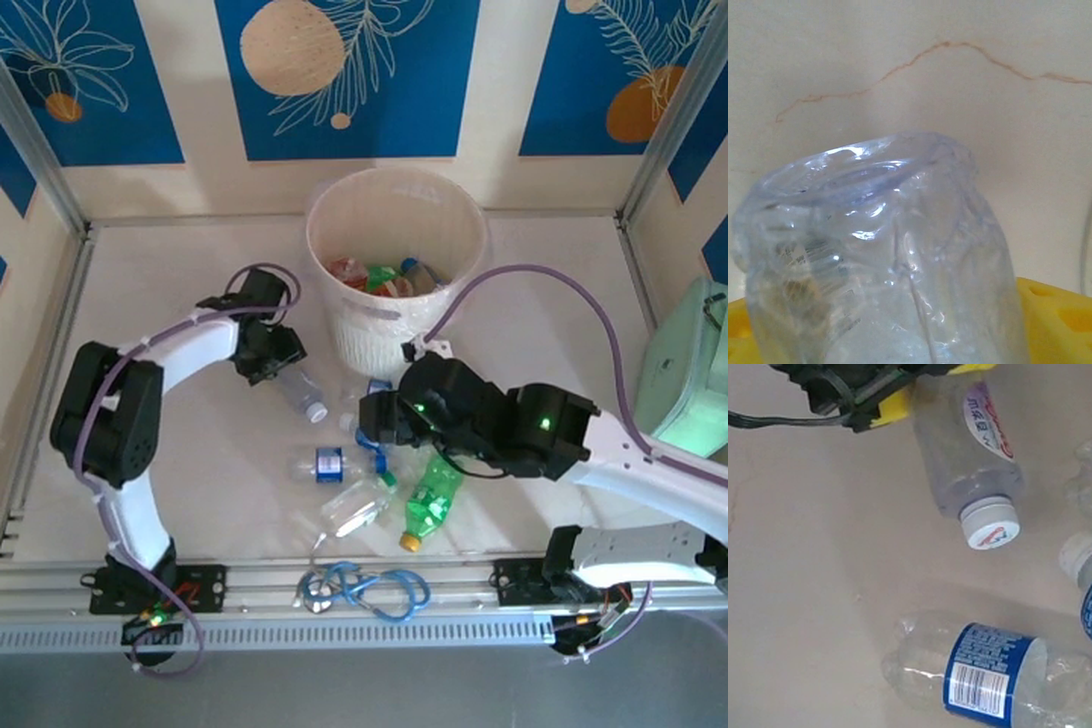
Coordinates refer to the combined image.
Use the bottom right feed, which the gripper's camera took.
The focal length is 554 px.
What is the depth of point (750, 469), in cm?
49.7
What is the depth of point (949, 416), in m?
0.340
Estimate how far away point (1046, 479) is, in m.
0.370
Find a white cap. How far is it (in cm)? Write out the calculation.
Pixel: (993, 523)
Opposite edges: (963, 529), (1017, 516)
Span in the image = sqrt((1017 - 963)**2 + (529 - 516)**2) = 56 px
Actual span ~ 3.2 cm
Distance from the camera = focal length * actual span / span in the image = 554 * 3.2 / 56 = 31.7 cm
